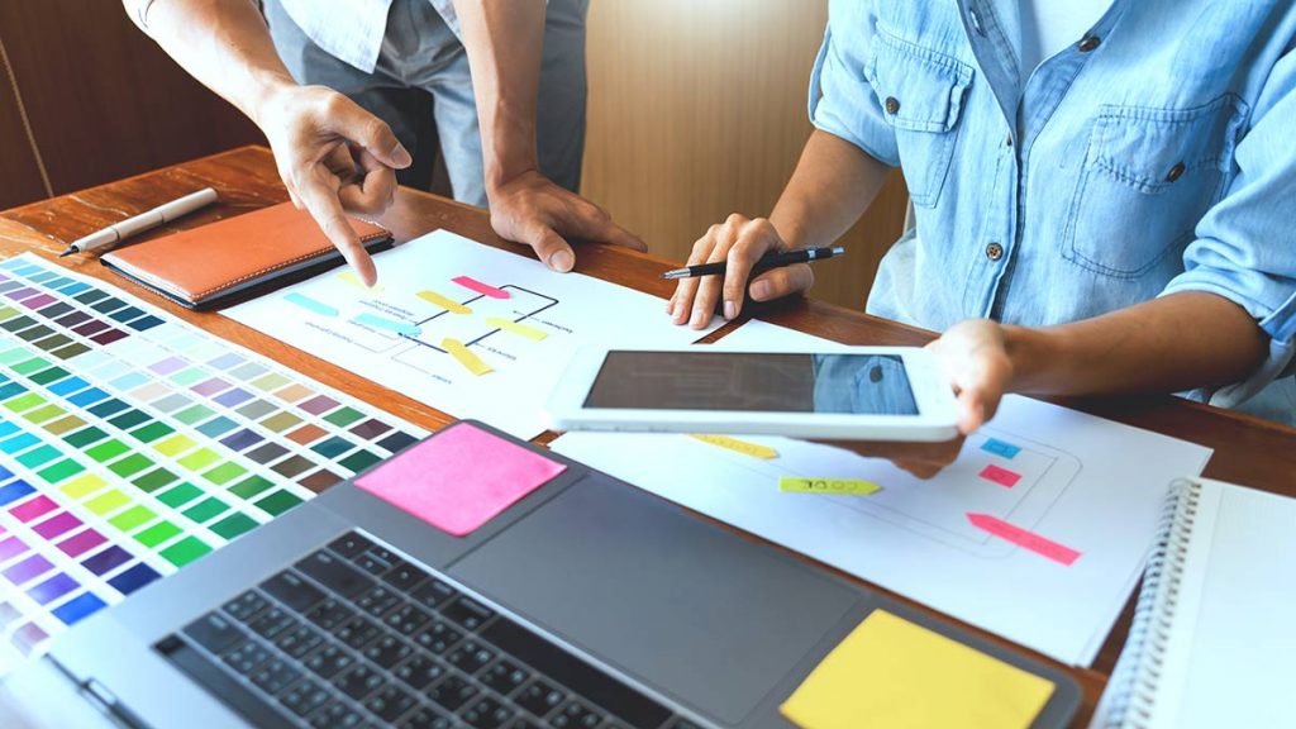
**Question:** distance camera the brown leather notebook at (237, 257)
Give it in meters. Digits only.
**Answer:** 0.805

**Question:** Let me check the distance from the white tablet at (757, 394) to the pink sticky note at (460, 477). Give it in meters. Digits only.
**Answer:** 0.139

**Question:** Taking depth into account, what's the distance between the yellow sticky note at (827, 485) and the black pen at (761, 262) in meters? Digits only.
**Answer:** 0.204

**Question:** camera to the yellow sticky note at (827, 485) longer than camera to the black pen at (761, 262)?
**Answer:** No

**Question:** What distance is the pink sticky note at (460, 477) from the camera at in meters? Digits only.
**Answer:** 0.594

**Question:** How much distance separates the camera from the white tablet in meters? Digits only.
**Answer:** 0.573

